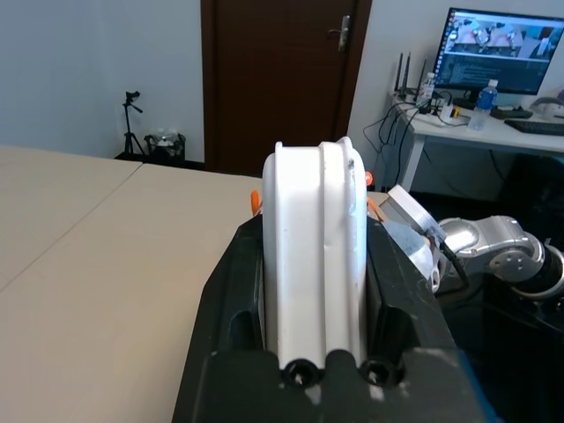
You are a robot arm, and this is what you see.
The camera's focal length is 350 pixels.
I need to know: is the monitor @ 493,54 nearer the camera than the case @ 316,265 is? No.
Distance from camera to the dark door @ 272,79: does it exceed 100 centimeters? Yes.
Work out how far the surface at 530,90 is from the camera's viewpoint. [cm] 190.0 centimeters.
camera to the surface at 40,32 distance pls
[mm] 1651 millimeters.
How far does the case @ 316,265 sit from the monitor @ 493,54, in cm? 221.2 centimeters.
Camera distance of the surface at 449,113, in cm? 165.0 centimeters.
